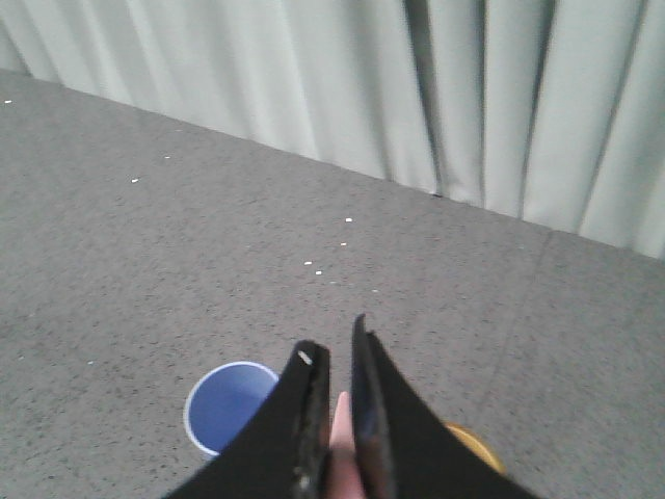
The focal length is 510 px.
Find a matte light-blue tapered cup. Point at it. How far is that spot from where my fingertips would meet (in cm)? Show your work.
Where the fingertips would meet: pixel (342, 377), depth ≈ 11.7 cm
Matte light-blue tapered cup: pixel (224, 399), depth ≈ 43.3 cm
Ahead = object depth - fingertip depth = 43.3 - 11.7 = 31.6 cm
Right of the fingertips ≈ -9.1 cm
Down from the fingertips ≈ 10.5 cm
Distance = sqrt(ahead^2 + right^2 + down^2) = sqrt(31.6^2 + (-9.1)^2 + 10.5^2) = 34.5 cm
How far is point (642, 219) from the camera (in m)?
0.605
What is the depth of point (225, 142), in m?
0.869
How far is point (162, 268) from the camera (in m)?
0.662
